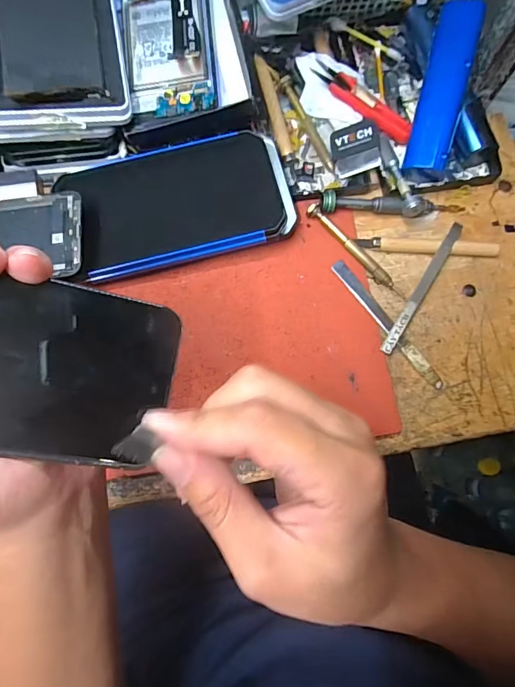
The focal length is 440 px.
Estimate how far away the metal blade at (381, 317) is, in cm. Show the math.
Edge pixels: (334, 263), (441, 389)
Actual size across the view ≈ 13.3 cm
Size in the image = sqrt((441 - 334)^2 + (389 - 263)^2) = 165 px
Distance from the camera = focal length * actual size / size in the image = 440 * 13.3 / 165 = 35.5 cm
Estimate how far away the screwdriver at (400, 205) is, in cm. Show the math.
Edge pixels: (319, 202), (464, 208)
Actual size across the view ≈ 12.2 cm
Size in the image = sqrt((464 - 319)^2 + (208 - 202)^2) = 145 px
Distance from the camera = focal length * actual size / size in the image = 440 * 12.2 / 145 = 37.0 cm
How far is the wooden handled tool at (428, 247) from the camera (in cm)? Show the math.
Edge pixels: (357, 243), (499, 250)
Actual size across the view ≈ 12.0 cm
Size in the image = sqrt((499 - 357)^2 + (250 - 243)^2) = 142 px
Distance from the camera = focal length * actual size / size in the image = 440 * 12.0 / 142 = 37.2 cm
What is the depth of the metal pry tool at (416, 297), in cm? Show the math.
Edge pixels: (459, 224), (384, 354)
Actual size across the view ≈ 12.3 cm
Size in the image = sqrt((459 - 384)^2 + (354 - 224)^2) = 150 px
Distance from the camera = focal length * actual size / size in the image = 440 * 12.3 / 150 = 36.1 cm
